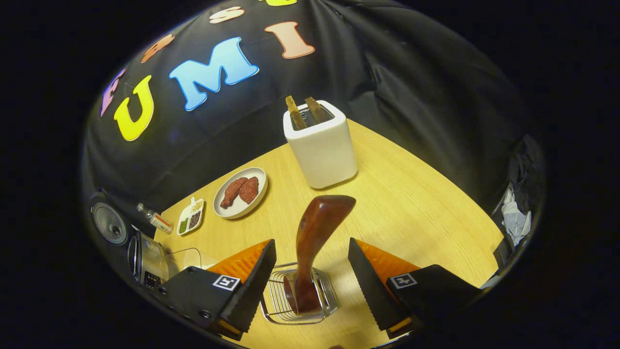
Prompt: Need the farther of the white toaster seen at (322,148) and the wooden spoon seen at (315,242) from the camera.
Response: The white toaster

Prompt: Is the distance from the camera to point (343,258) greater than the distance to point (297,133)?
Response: Nope

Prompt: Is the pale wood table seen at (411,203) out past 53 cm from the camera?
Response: Nope

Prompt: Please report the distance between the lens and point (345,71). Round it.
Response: 59 cm

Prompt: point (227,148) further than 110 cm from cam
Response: Nope

